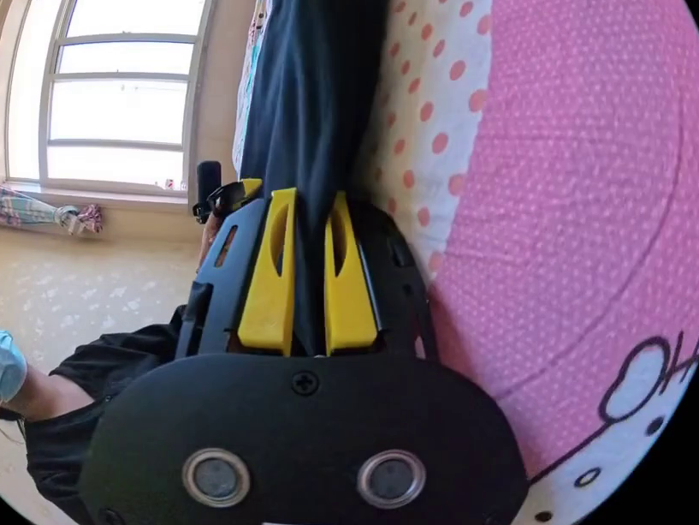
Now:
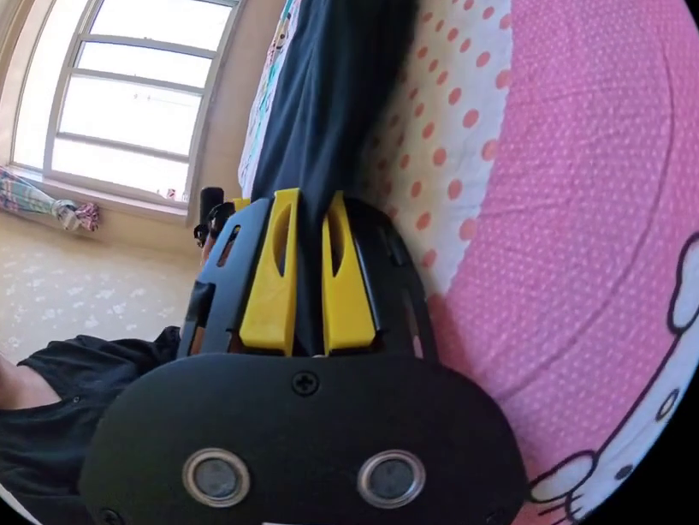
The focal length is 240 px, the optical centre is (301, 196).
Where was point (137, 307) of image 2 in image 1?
[150, 300]
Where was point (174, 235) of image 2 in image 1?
[177, 224]
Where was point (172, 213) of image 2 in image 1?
[173, 203]
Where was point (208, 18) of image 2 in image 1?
[185, 1]
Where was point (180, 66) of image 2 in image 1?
[163, 55]
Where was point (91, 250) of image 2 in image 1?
[98, 251]
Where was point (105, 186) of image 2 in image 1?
[104, 185]
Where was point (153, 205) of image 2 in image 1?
[153, 198]
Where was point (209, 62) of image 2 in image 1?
[191, 47]
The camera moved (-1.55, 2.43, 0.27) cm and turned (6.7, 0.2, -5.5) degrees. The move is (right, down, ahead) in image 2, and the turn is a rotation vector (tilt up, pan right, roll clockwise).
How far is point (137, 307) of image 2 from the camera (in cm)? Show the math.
Same point in image 1: (150, 300)
Lens distortion: too large to triangulate
Estimated depth ≈ 102.2 cm
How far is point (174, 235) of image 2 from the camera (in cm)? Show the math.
Same point in image 1: (177, 224)
Lens distortion: too large to triangulate
Estimated depth ≈ 159.7 cm
